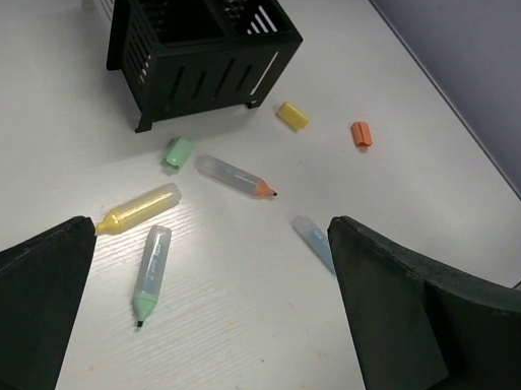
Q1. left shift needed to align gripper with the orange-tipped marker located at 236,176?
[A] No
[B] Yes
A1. [A]

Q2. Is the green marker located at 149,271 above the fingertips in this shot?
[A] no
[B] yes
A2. [A]

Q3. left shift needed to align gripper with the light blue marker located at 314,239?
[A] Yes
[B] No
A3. [B]

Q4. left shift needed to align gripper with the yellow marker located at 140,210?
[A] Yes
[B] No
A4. [A]

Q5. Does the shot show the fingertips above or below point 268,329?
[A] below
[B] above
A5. [B]

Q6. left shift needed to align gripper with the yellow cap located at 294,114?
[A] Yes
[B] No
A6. [B]

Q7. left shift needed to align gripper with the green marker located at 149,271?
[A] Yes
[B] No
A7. [A]

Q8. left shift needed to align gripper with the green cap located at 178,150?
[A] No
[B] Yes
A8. [B]

